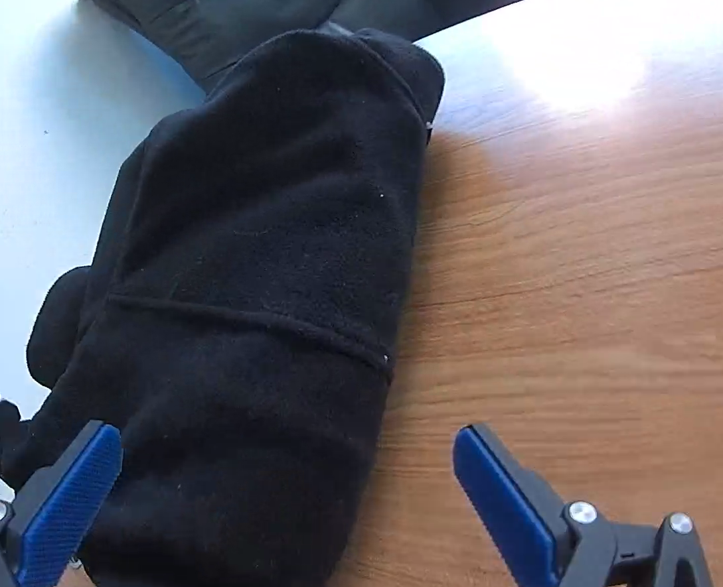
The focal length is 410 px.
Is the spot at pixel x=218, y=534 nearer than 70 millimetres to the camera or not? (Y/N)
N
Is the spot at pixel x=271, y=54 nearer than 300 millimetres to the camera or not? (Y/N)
Y
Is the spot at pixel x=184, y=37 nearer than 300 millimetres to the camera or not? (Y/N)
N
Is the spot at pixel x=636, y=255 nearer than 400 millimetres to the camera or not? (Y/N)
Y
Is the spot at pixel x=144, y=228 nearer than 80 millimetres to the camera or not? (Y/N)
N
